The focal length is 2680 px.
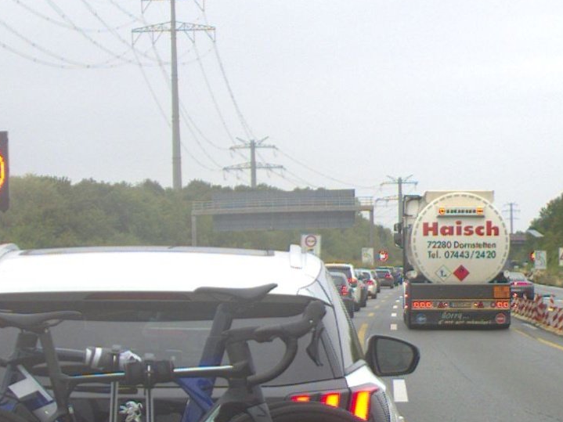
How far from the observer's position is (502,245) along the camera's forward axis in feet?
212

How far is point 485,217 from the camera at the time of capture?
2535 inches

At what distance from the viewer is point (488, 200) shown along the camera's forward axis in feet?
212

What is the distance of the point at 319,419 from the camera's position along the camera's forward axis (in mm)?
8025

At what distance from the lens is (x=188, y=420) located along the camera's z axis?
8.11 meters

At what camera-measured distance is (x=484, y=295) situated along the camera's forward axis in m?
64.4

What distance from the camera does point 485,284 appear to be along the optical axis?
211ft

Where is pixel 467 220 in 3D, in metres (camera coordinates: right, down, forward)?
(4.49, 0.22, 64.54)

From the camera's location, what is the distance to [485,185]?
213 feet

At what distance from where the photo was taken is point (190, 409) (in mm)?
7563
